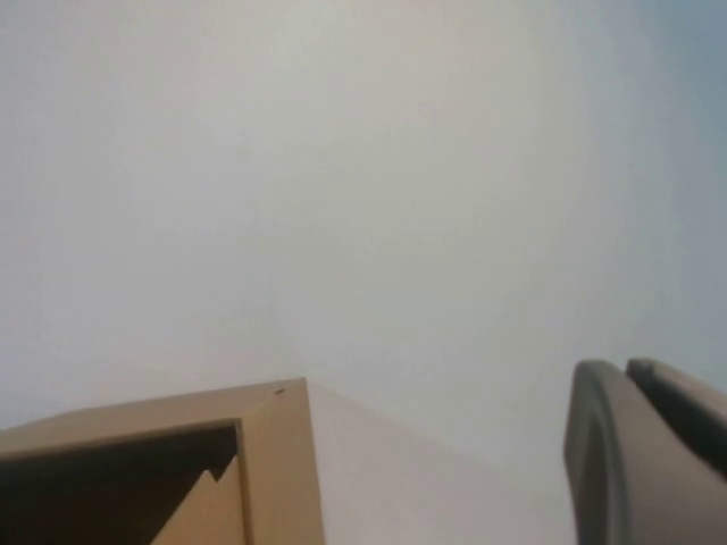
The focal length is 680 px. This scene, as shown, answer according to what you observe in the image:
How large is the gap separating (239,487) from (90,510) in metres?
0.098

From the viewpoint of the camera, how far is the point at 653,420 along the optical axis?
94mm

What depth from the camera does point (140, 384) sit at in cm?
78.3

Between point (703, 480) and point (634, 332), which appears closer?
point (703, 480)

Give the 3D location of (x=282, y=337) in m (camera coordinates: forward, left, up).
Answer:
(0.786, 0.083, -0.066)

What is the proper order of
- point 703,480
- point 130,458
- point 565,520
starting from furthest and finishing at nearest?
point 565,520 > point 130,458 > point 703,480

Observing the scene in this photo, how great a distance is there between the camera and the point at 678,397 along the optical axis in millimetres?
100

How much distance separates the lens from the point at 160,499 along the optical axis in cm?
44.5

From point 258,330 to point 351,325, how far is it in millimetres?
107

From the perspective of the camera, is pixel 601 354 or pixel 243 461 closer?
pixel 243 461

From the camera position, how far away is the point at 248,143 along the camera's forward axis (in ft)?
2.571

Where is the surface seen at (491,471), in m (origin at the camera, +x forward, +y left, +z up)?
(0.778, -0.154, -0.217)

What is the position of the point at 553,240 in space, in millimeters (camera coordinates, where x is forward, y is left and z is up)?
(778, -225, 45)

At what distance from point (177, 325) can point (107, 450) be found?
349mm

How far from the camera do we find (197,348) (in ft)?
2.577

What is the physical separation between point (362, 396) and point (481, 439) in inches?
5.58

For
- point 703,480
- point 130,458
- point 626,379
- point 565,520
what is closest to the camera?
point 703,480

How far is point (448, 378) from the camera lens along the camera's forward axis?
78.1 centimetres

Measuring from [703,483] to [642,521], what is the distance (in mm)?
13

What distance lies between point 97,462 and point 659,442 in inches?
16.53

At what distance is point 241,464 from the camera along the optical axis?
17.46 inches

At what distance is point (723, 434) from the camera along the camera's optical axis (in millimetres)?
91
